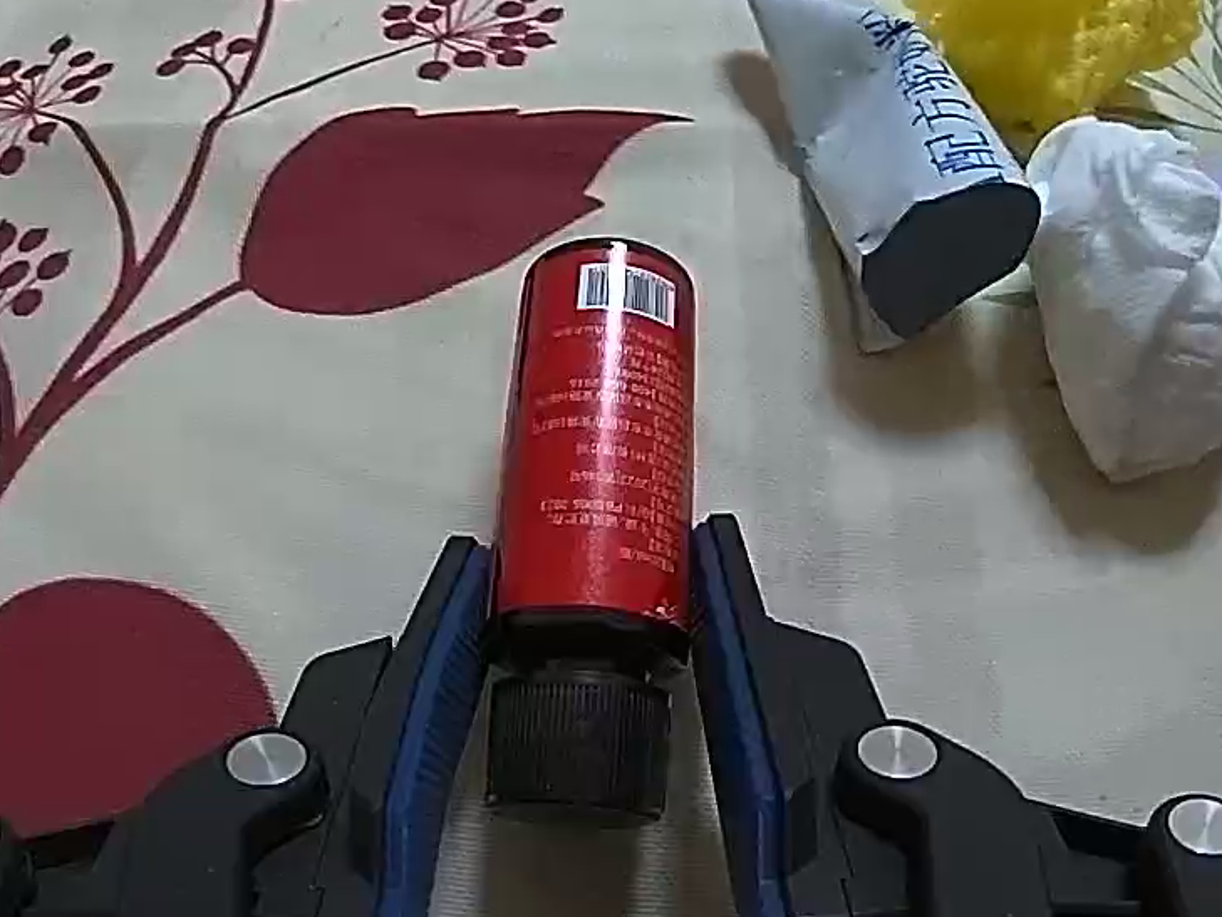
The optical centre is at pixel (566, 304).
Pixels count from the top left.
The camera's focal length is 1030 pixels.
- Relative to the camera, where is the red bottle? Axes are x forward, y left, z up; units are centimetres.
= [11.1, -0.2, -1.8]
